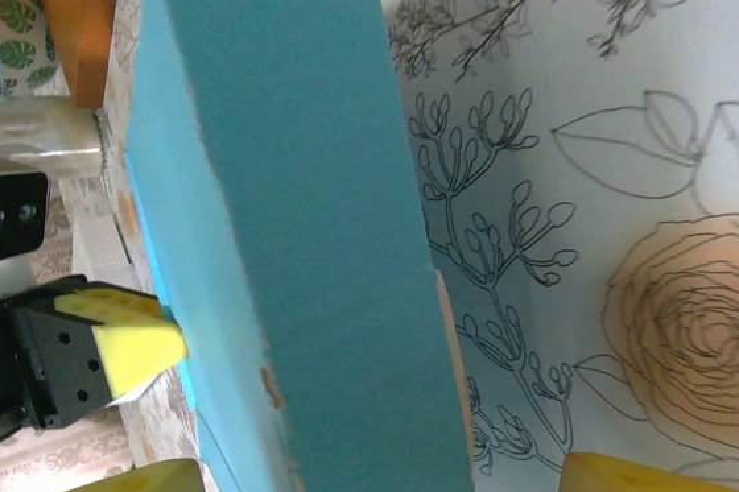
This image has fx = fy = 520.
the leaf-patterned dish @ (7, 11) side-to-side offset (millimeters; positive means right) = -260
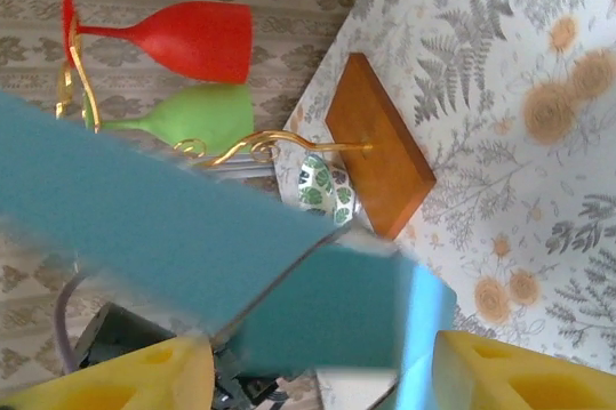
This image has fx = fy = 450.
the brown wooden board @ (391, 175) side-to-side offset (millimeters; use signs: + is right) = +84
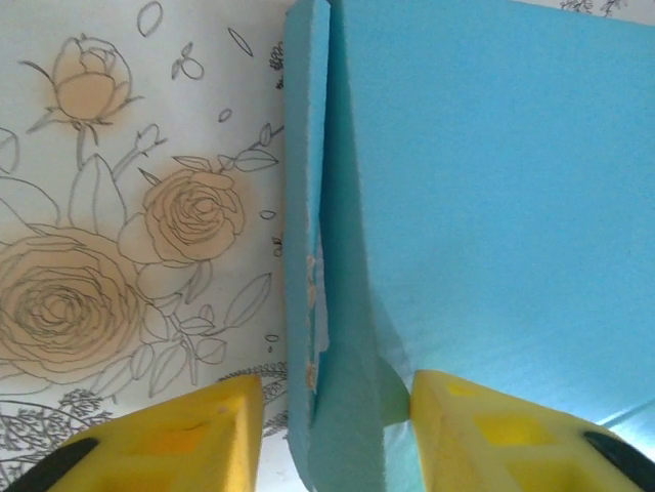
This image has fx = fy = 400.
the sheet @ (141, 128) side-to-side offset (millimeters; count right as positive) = -50
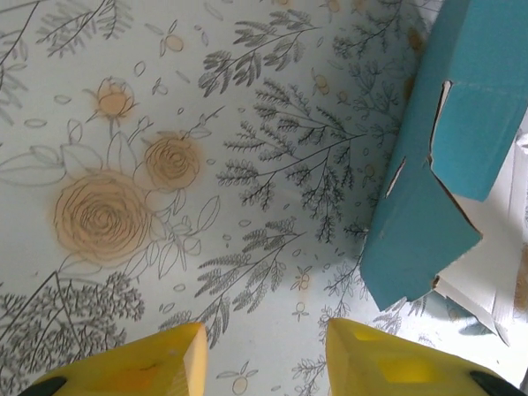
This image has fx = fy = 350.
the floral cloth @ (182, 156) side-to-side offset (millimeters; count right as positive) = -42
